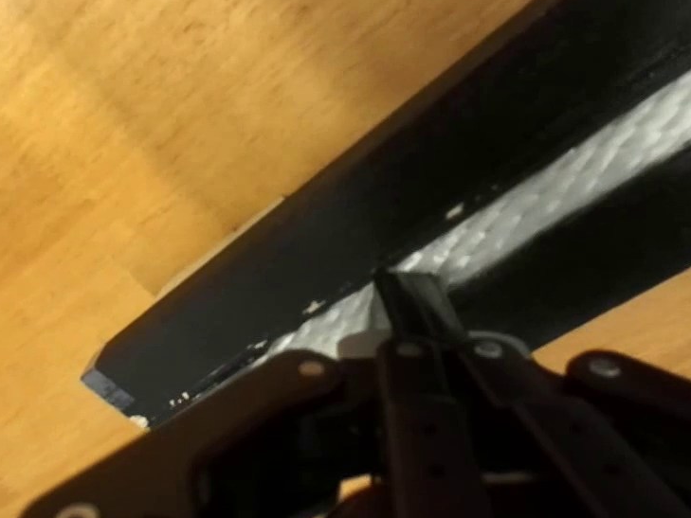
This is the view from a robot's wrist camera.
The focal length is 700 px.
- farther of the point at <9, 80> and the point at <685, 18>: the point at <9, 80>
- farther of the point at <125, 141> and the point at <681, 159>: the point at <125, 141>
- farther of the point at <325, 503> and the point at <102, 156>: the point at <102, 156>
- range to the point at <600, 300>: 16.4 cm
